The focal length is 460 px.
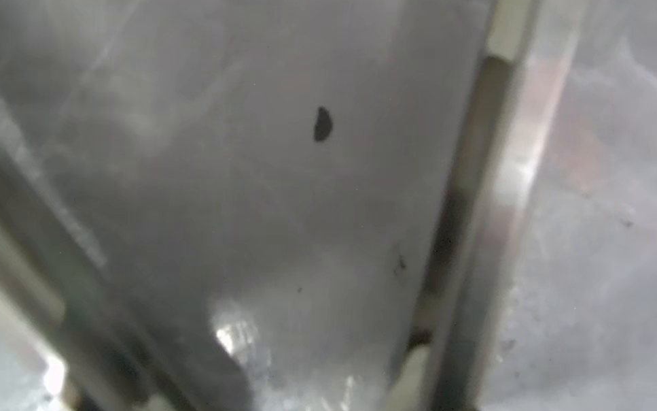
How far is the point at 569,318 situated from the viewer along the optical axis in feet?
0.339

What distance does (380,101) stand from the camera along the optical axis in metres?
0.083

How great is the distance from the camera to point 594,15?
8.3 cm

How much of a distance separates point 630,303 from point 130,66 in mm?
107

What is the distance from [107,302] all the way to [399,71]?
7.0 cm

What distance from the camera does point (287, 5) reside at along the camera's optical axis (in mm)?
75

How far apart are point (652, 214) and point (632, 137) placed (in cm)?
1.5

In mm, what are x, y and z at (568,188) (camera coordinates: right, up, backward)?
(45, 4, -93)

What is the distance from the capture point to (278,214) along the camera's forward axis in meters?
0.088

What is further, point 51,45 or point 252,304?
point 252,304

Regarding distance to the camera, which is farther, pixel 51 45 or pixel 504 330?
pixel 504 330

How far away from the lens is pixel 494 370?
4.17 inches

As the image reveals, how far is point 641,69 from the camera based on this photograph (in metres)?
0.087

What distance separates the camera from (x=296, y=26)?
77 mm

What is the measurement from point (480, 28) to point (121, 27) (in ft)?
0.205

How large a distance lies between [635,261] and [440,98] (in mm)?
51

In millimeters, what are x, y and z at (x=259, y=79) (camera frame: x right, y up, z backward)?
(-12, 21, -79)

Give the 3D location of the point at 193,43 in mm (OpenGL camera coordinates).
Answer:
(-24, 27, -75)

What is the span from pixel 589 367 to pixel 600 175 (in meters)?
0.040

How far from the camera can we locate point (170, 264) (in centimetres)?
8.9
